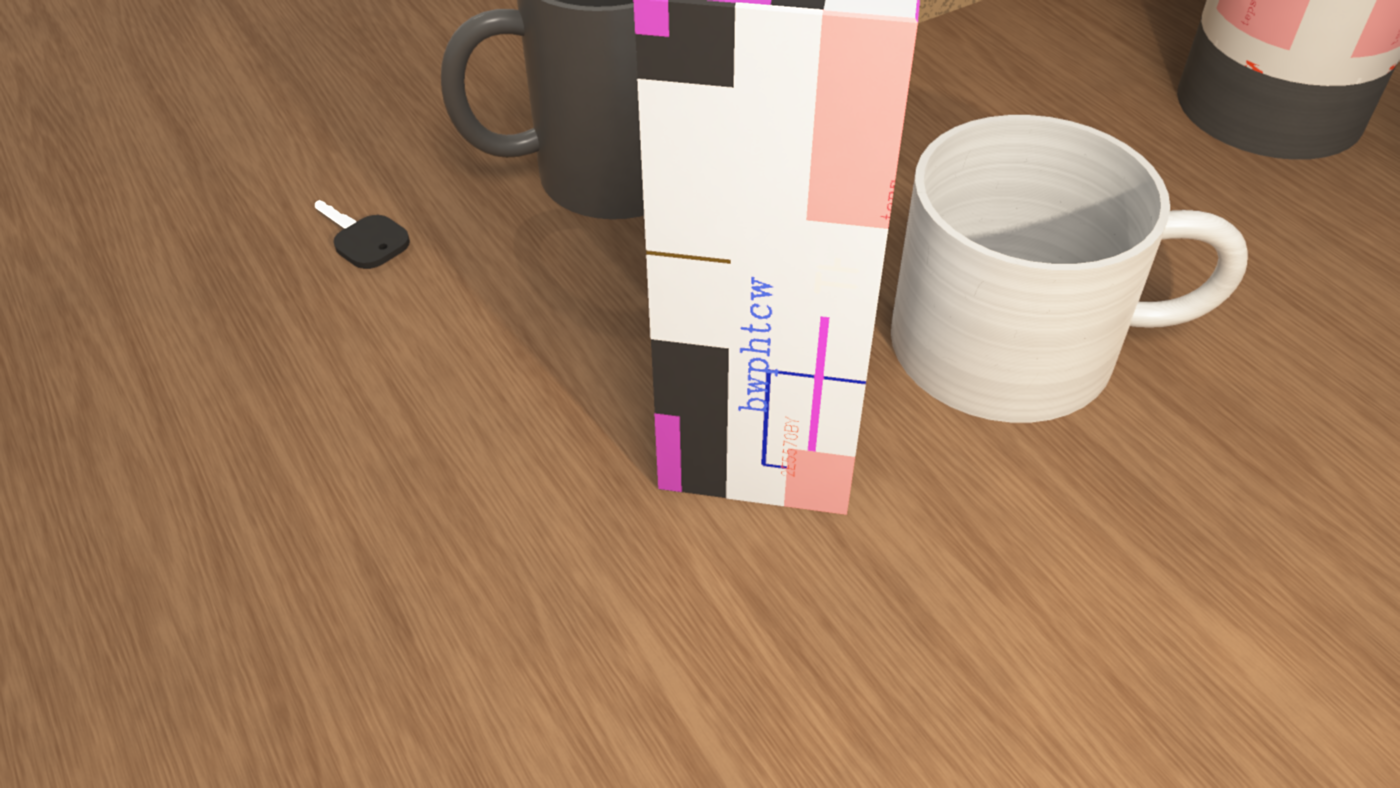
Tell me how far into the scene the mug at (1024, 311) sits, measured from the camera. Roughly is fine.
0.40 meters.

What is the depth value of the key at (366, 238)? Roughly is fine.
0.51 meters.

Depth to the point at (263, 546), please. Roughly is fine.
0.41 meters.

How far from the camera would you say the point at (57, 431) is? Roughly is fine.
0.44 meters.

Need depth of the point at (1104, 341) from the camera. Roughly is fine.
0.42 meters.

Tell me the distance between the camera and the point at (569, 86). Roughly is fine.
0.48 meters.

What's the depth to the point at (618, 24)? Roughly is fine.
0.46 meters.

